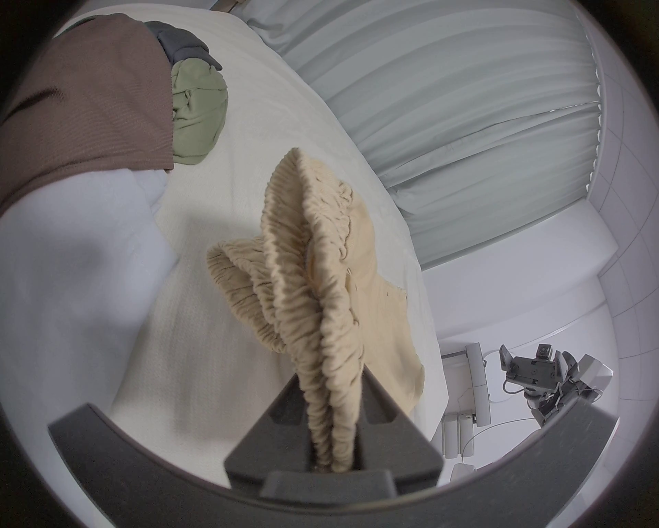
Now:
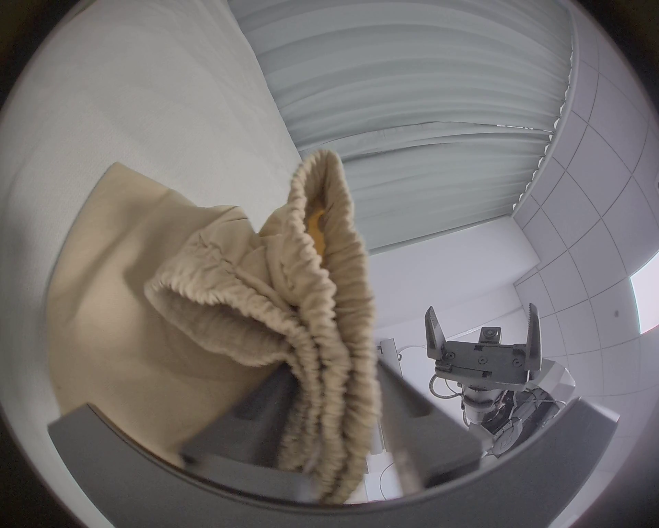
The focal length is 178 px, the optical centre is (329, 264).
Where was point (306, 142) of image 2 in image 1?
[383, 167]
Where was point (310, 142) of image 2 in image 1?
[387, 167]
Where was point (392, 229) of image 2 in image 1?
[472, 232]
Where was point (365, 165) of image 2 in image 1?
[439, 178]
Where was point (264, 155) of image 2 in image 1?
[372, 204]
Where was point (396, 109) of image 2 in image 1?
[457, 121]
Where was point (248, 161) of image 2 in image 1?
[371, 219]
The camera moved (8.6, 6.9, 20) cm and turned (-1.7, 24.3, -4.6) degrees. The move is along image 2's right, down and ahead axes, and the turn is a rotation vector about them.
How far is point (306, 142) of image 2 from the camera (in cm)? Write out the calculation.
In image 1: (383, 167)
Lens distortion: too large to triangulate
Depth by eye ~ 99.7 cm
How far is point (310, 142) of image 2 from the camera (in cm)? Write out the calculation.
In image 1: (387, 167)
Lens distortion: too large to triangulate
Depth by eye ~ 99.9 cm
